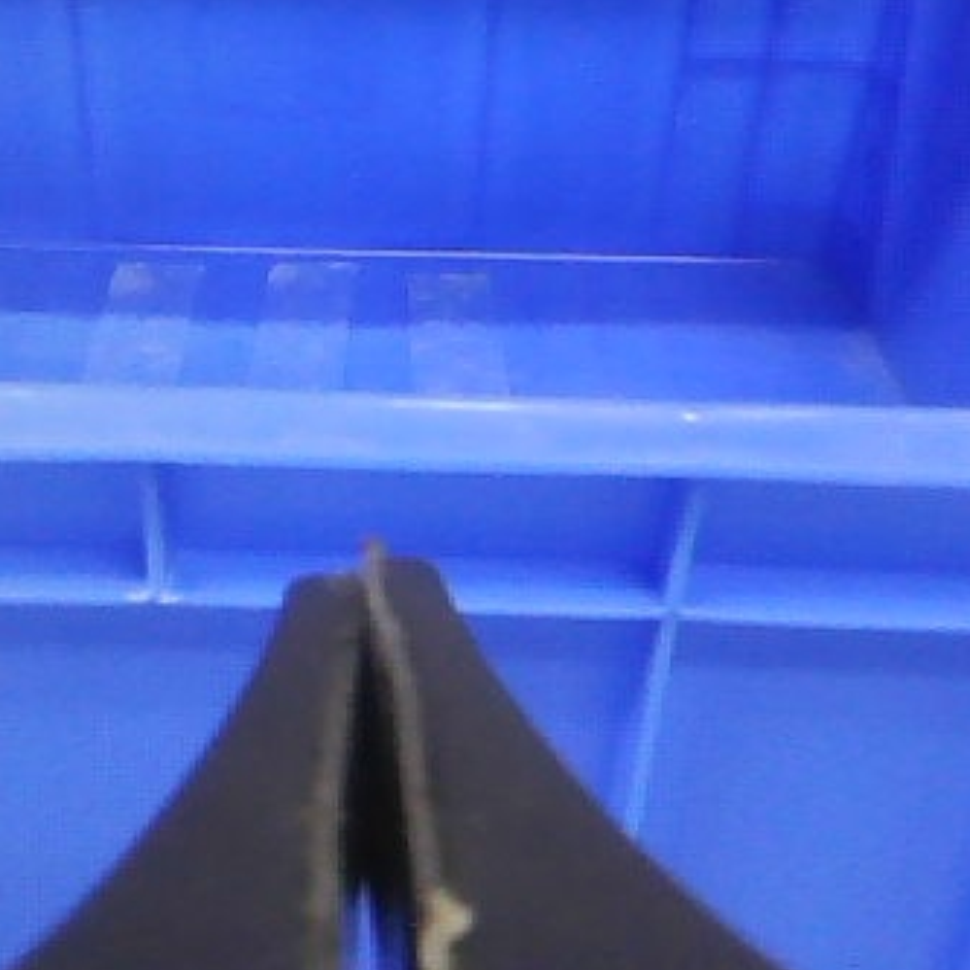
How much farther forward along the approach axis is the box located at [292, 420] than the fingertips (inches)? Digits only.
2.4
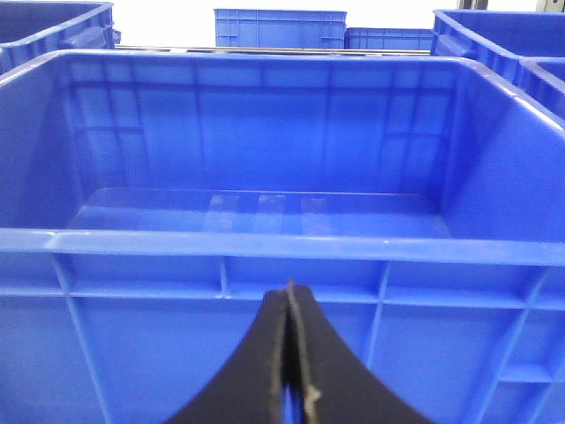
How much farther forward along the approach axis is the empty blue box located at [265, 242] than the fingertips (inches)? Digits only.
2.4
